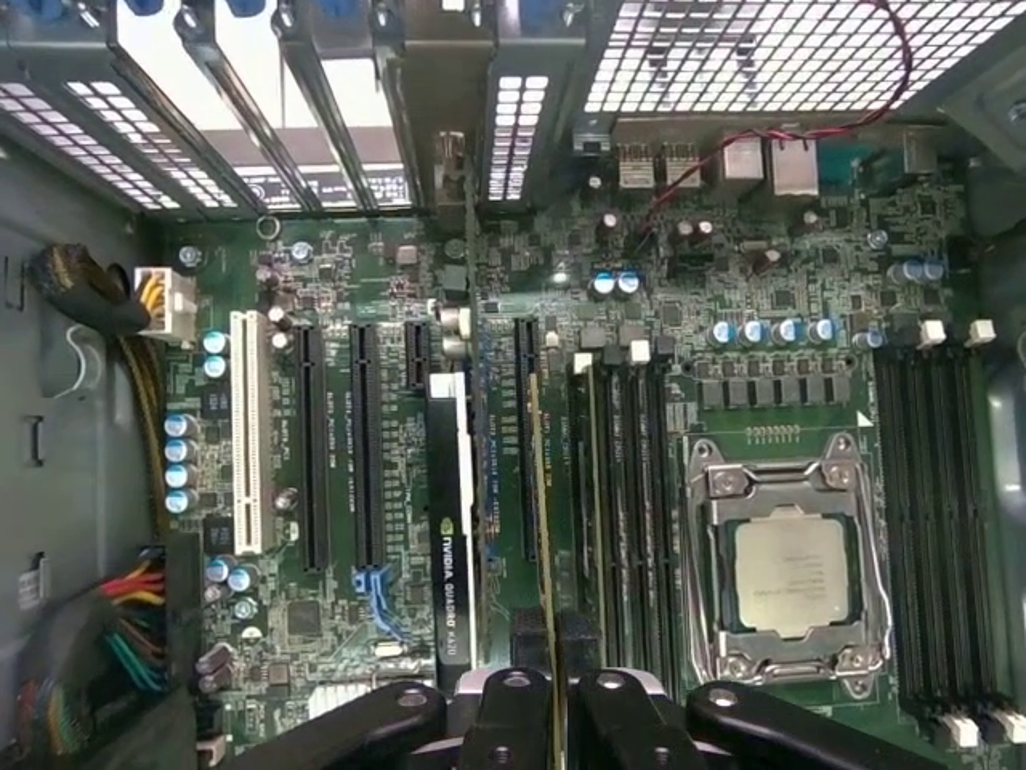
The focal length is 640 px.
[INFO] the processor near (789, 575)_width: 4.4 centimeters
[INFO] depth order the black graphics card near (446, 531) vs the motherboard near (403, 259) - farther: the motherboard
[INFO] measured depth of the processor near (789, 575): 23.9 centimeters
